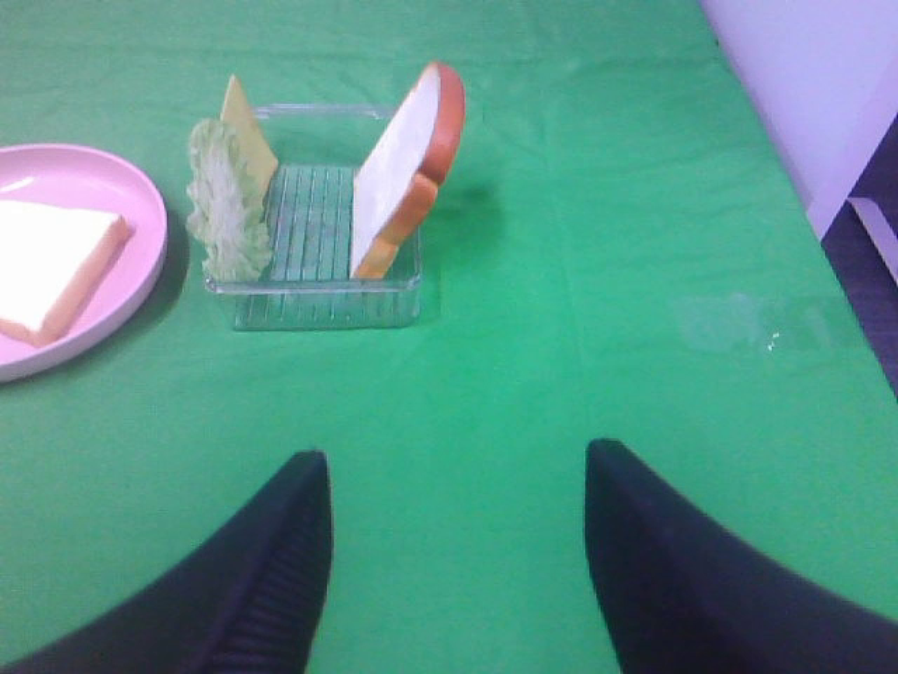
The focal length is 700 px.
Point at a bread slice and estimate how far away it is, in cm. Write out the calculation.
Location: (403, 172)
Edge pixels: (351, 258), (462, 83)
Size in the image = √((462 − 351)² + (258 − 83)²) = 207 px
True size ≈ 13.9 cm
Depth = focal length × true size ÷ size in the image = 700 × 13.9 ÷ 207 = 47.0 cm
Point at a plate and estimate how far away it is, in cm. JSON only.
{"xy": [76, 176], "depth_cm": 52.9}
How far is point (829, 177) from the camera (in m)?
0.578
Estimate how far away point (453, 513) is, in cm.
38.2
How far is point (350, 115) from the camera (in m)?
0.562
